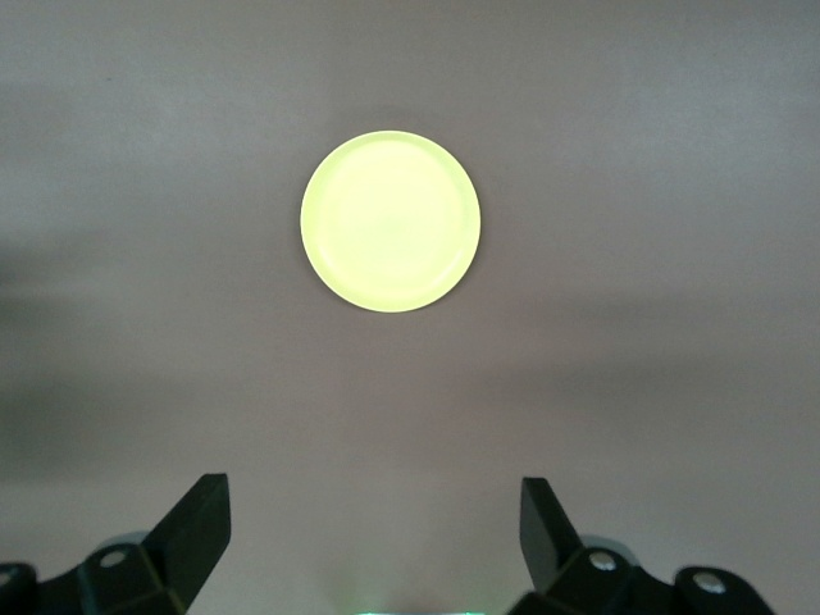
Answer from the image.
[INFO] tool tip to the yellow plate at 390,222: 0.39m.
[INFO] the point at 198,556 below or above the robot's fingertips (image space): Below.
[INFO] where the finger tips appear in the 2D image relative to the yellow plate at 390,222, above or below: Below.
